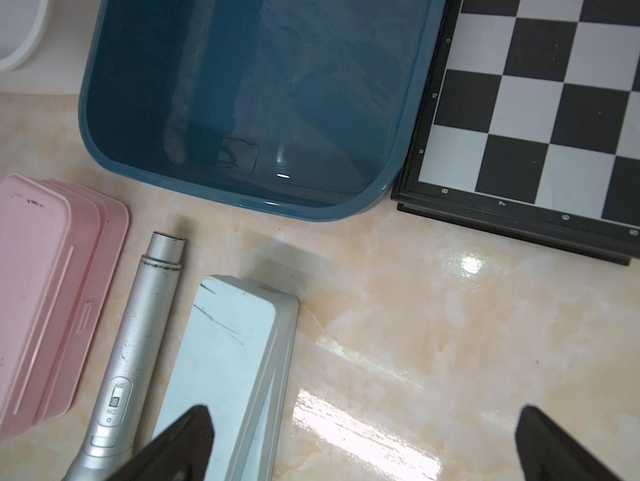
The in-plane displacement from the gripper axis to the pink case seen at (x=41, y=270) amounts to 26 centimetres left and 4 centimetres down.
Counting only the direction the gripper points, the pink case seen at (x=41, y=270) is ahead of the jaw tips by 15 centimetres.
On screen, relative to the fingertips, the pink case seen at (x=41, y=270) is higher.
